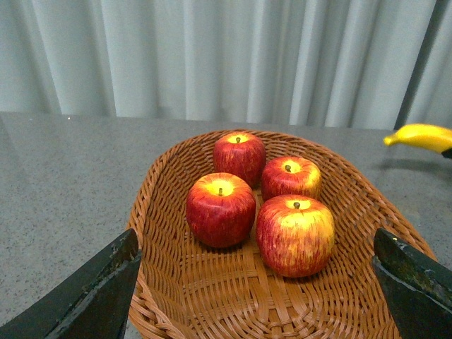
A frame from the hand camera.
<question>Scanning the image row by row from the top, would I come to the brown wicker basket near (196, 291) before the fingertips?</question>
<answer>no</answer>
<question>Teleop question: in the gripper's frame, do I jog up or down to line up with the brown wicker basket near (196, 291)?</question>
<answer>down</answer>
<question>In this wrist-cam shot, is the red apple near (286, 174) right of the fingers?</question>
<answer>yes</answer>
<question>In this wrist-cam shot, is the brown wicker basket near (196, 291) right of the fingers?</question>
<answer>no</answer>
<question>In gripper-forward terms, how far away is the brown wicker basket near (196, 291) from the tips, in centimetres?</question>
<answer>roughly 8.1 cm</answer>
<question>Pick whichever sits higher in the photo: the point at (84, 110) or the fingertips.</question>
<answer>the point at (84, 110)</answer>
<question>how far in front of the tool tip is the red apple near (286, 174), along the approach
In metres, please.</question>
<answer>roughly 0.186 m</answer>
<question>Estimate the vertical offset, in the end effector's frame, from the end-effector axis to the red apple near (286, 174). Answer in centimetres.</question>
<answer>8.4 cm down</answer>
